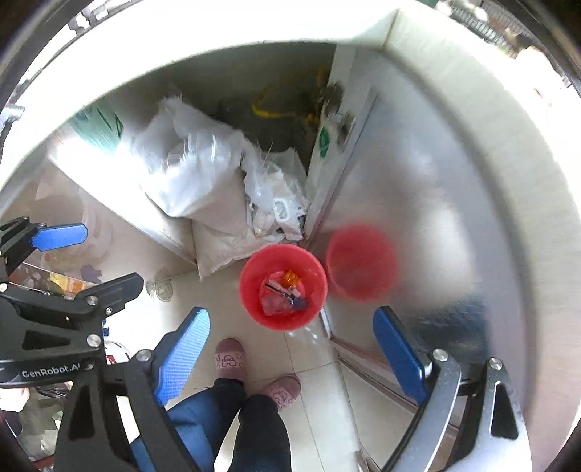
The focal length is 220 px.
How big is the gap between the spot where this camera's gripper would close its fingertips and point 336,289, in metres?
0.41

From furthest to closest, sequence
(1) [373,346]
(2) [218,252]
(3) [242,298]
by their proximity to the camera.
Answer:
(2) [218,252] > (3) [242,298] > (1) [373,346]

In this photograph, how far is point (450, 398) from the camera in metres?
0.04

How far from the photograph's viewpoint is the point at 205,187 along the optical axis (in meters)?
0.36

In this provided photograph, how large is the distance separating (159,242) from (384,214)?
1.445 ft

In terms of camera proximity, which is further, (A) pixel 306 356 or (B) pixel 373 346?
(A) pixel 306 356

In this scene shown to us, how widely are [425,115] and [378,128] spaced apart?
0.248 ft

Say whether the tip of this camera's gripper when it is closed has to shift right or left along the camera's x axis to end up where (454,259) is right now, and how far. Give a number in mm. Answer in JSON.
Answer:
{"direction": "right", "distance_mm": 121}

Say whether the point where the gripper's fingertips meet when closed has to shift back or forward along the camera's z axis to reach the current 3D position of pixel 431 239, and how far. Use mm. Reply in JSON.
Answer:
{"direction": "forward", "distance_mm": 33}

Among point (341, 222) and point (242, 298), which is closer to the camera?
point (341, 222)

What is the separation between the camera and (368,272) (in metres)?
0.33

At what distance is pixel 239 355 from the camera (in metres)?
0.68

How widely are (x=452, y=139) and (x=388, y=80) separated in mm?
79

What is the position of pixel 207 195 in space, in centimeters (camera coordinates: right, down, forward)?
(-15.5, -9.6, 38.0)

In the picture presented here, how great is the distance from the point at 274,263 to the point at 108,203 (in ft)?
1.63

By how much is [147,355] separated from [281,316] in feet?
2.09

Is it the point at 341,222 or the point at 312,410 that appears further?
the point at 312,410

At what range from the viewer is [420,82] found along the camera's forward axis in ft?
0.32

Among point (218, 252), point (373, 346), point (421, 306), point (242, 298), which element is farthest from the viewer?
point (218, 252)

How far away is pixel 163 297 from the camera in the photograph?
741mm

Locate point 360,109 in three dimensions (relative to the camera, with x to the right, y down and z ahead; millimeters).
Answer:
(72, -146, 194)

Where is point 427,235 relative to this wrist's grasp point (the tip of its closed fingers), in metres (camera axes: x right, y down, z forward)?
(0.116, -0.047, 0.037)

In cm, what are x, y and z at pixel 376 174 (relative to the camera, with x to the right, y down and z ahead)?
(9.3, -8.0, 22.2)

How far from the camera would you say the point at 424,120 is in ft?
0.37

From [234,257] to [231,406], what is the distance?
44.8 cm

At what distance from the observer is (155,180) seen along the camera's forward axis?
287 mm

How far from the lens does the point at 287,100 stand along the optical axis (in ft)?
1.24
